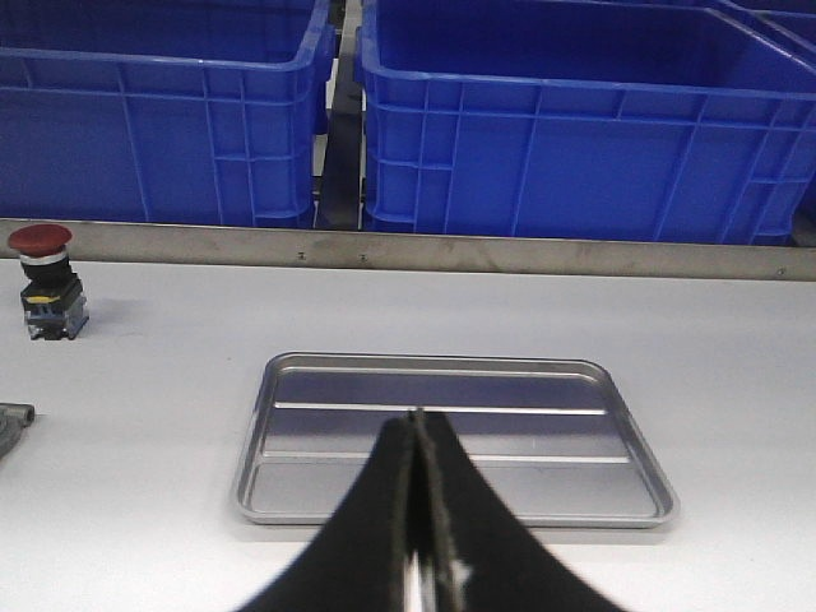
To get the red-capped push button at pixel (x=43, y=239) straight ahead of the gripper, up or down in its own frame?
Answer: It's down.
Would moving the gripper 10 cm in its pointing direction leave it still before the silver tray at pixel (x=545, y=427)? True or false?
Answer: true
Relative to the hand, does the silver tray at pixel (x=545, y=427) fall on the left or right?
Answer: Should be right.
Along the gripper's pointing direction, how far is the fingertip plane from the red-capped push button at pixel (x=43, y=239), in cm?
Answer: 31.6 cm forward.
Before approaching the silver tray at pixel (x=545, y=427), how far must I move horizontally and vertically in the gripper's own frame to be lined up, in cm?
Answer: It's 8.5 cm right and 15.1 cm down in the gripper's frame.
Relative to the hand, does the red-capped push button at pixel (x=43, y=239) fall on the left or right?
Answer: Left, as far as I can tell.
